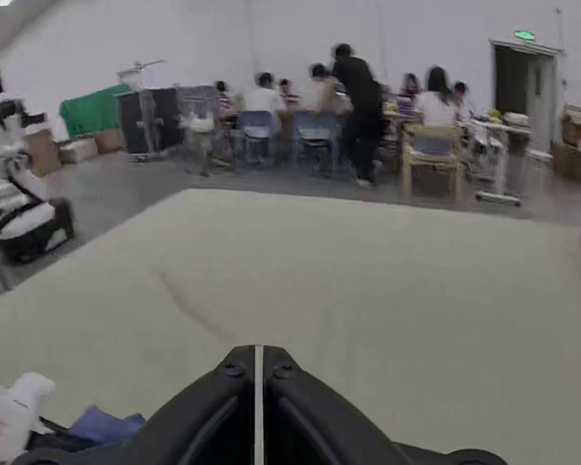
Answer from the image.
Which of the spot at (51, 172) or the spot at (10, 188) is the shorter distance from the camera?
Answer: spot at (10, 188)
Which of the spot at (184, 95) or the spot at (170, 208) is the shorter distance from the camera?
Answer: spot at (170, 208)
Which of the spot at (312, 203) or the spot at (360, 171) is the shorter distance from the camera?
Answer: spot at (312, 203)
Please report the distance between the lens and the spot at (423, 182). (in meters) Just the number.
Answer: 3.36
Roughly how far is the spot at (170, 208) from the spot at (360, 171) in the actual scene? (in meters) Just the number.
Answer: 2.20
